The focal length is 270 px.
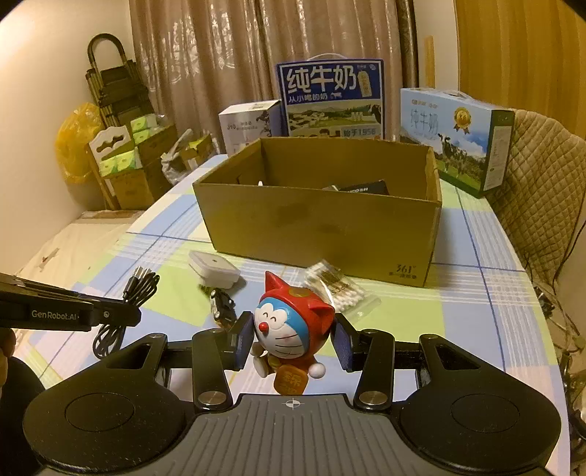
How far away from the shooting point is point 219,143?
173.1 cm

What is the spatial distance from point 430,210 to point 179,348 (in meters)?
0.267

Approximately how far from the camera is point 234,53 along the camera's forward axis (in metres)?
1.310

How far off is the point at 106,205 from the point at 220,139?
87.8cm

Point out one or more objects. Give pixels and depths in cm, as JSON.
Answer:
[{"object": "toy cat", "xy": [291, 330], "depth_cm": 11.5}, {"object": "cardboard box", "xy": [319, 220], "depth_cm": 32.6}]

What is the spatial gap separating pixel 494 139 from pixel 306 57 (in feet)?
4.066

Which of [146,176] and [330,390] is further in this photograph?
[146,176]

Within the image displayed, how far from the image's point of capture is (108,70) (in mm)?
1263

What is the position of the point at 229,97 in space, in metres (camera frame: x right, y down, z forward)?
(-0.403, -0.990, 1.508)

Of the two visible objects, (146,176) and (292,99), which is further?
(146,176)

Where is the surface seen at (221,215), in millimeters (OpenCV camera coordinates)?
(-105, -56, 388)

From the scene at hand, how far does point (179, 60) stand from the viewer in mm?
1386

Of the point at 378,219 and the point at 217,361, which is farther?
the point at 378,219

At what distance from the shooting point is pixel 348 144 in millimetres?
453

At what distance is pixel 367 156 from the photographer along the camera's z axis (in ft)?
1.489

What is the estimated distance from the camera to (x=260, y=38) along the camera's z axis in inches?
46.65

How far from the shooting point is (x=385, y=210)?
28.3 cm

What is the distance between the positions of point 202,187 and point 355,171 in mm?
276
